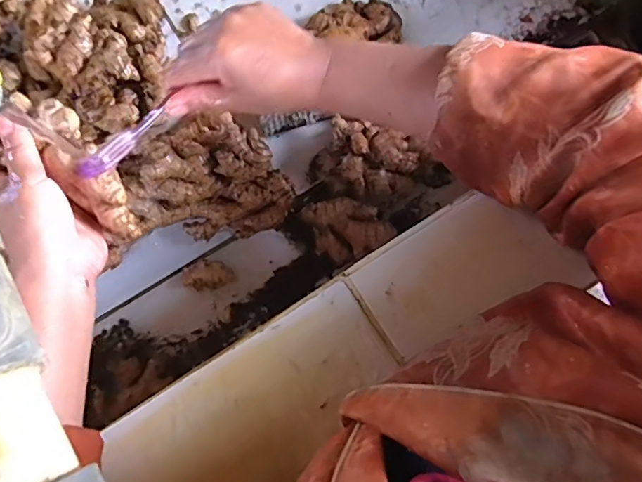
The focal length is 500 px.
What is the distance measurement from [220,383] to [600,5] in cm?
56.3

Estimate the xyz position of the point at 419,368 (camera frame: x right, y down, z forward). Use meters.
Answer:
(0.052, 0.067, 0.267)

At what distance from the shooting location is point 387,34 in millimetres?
519

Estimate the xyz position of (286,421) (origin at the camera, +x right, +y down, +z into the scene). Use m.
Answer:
(-0.022, 0.116, 0.324)

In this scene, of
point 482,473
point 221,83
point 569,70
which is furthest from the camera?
point 221,83

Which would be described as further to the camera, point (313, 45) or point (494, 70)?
point (313, 45)

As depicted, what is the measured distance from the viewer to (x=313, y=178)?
51.0 centimetres

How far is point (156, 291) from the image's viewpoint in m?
0.486

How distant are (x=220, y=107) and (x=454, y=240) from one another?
193mm

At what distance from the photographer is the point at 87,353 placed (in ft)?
1.077

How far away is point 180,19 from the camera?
0.537 metres

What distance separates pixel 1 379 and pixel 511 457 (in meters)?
0.184

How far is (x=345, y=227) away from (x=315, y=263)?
0.050 meters

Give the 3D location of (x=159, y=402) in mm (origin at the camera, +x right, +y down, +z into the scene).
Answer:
(-104, 103, 325)

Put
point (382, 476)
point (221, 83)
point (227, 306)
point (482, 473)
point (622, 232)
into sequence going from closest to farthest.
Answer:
point (482, 473), point (382, 476), point (622, 232), point (221, 83), point (227, 306)

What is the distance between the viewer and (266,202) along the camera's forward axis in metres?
0.475

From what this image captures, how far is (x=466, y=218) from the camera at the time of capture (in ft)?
1.173

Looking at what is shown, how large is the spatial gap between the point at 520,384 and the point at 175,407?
0.690ft

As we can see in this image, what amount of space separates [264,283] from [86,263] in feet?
0.630

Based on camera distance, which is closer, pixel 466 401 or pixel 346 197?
pixel 466 401

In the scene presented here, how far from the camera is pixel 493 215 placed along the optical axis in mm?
354

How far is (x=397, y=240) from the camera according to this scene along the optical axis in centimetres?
36.1

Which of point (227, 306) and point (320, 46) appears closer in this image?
point (320, 46)
